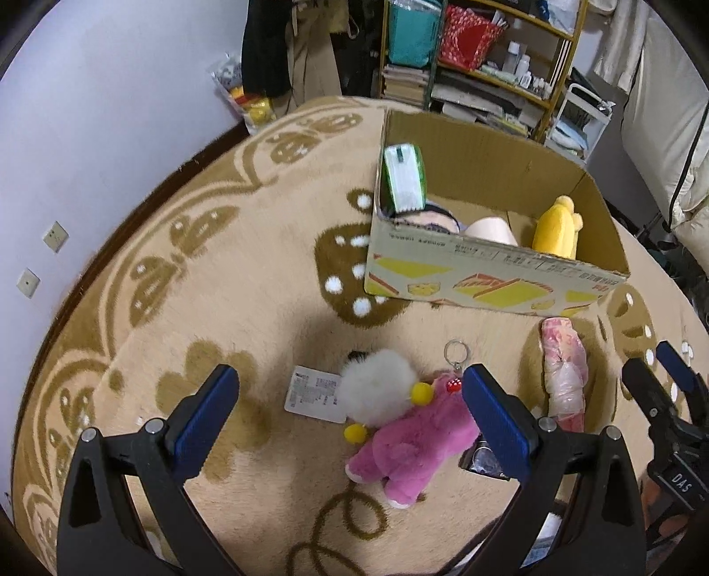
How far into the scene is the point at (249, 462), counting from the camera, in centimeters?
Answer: Roughly 17.8cm
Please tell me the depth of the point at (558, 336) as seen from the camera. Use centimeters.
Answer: Roughly 21.9cm
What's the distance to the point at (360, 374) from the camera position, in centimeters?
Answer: Roughly 18.0cm
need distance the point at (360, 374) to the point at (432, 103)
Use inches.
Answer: Roughly 44.5in
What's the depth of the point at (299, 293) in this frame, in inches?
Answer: Roughly 9.9in
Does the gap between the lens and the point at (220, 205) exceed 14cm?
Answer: Yes
